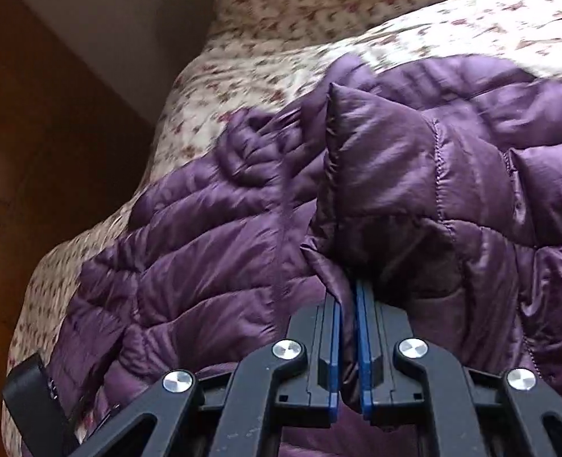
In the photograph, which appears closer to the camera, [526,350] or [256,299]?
[526,350]

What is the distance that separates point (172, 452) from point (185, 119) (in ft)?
2.004

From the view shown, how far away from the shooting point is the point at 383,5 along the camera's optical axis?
24.49 inches

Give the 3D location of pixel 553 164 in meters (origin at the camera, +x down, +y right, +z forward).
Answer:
(-0.029, 0.128, 0.129)

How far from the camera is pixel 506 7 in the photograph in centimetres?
31.1

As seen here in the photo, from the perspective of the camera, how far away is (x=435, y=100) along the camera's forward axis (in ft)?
0.638

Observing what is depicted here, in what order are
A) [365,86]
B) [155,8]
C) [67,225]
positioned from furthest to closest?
[67,225] → [155,8] → [365,86]

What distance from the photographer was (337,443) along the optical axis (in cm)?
15.3

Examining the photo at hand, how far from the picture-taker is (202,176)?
1.093ft

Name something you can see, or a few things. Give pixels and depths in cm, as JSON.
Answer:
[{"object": "floral bed", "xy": [541, 3], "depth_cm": 27.7}, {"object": "sleeve cuff", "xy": [372, 168], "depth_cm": 10.0}]

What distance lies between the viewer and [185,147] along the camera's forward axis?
0.565 meters

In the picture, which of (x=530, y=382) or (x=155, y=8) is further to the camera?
(x=155, y=8)

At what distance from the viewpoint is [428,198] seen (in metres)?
0.096

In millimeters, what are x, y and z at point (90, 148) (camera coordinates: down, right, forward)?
(-337, -890, 1422)

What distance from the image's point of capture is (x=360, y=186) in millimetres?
99

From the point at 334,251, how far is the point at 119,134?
5.708ft

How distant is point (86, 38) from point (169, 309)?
157.4 cm

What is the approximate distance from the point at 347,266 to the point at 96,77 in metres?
1.799
